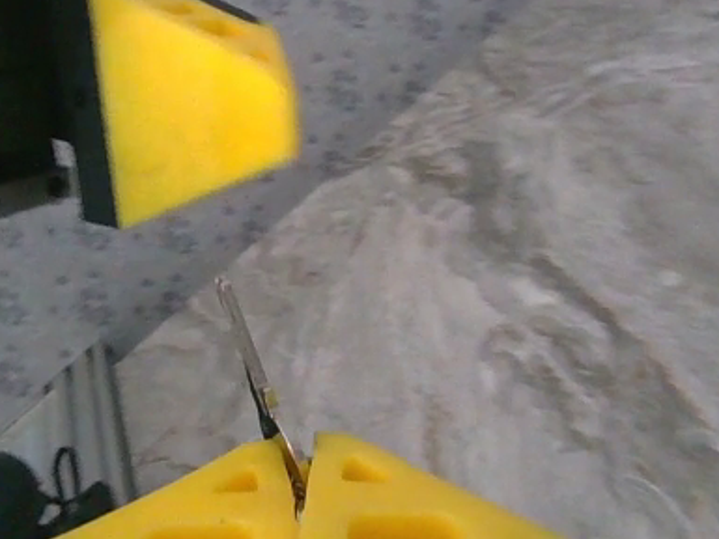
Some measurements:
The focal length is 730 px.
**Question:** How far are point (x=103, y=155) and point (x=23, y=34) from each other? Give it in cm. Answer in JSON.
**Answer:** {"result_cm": 3.3}

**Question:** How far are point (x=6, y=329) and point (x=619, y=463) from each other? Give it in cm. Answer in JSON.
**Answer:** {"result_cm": 57.1}

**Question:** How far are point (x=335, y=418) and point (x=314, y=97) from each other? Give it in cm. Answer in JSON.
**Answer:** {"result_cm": 35.8}

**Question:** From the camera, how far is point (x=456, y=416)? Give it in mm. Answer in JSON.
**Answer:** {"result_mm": 441}

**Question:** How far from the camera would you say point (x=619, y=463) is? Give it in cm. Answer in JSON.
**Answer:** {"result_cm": 37.1}

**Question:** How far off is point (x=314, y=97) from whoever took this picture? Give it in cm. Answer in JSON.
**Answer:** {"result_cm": 72.6}

